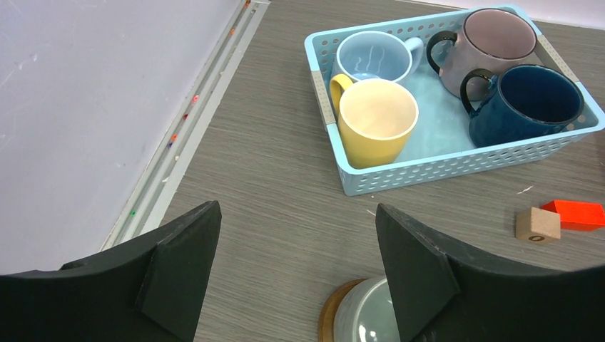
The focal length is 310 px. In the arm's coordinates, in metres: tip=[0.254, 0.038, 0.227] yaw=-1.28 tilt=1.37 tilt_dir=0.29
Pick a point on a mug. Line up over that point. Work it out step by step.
Mug: at (532, 105)
Going straight down, the gripper lands at: (305, 281)
Offset right in the image ≈ 0.289 m
Offset up in the image ≈ 0.199 m
Image right, in the arm's axes = (cos(yaw), sin(yaw)) = (cos(-1.28), sin(-1.28)) = (0.287, -0.958)
Image up, in the arm's axes = (-sin(yaw), cos(yaw)) = (0.958, 0.287)
Move = offset right * image right + offset up * image up = 0.289 * (0.287, -0.958) + 0.199 * (0.958, 0.287) = (0.274, -0.220) m
Goal = tip + move = (0.254, 0.038) + (0.274, -0.220) = (0.528, -0.182) m
Distance to move = sqrt(0.274^2 + (-0.220)^2) = 0.351 m
Lined up before the move (within 0.02 m)? 0.351 >= 0.02, so no
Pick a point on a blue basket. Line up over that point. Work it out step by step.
Blue basket: at (450, 162)
Going straight down, the gripper lands at: (305, 281)
Offset right in the image ≈ 0.160 m
Offset up in the image ≈ 0.111 m
Image right, in the arm's axes = (cos(yaw), sin(yaw)) = (cos(-1.28), sin(-1.28)) = (0.287, -0.958)
Image up, in the arm's axes = (-sin(yaw), cos(yaw)) = (0.958, 0.287)
Move = offset right * image right + offset up * image up = 0.160 * (0.287, -0.958) + 0.111 * (0.958, 0.287) = (0.152, -0.121) m
Goal = tip + move = (0.254, 0.038) + (0.152, -0.121) = (0.406, -0.083) m
Distance to move = sqrt(0.152^2 + (-0.121)^2) = 0.194 m
Lined up before the move (within 0.02 m)? 0.194 >= 0.02, so no
